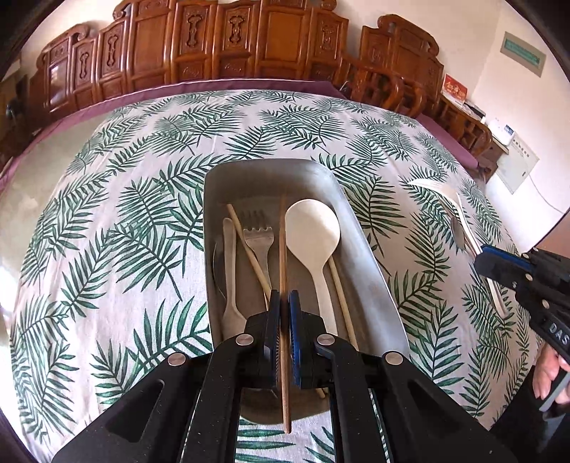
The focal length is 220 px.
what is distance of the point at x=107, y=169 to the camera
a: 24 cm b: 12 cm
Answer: a
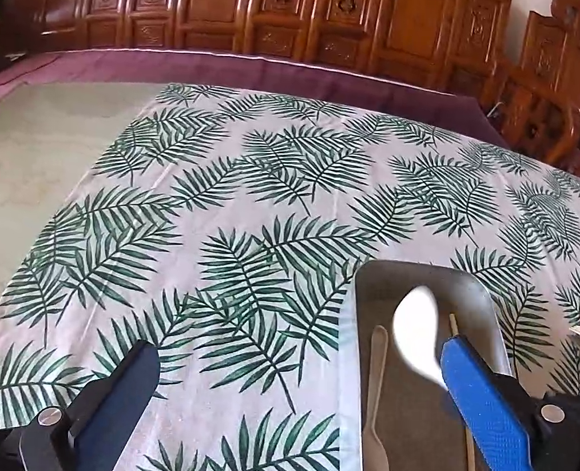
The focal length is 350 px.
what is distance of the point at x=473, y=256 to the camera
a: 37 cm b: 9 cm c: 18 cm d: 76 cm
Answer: a
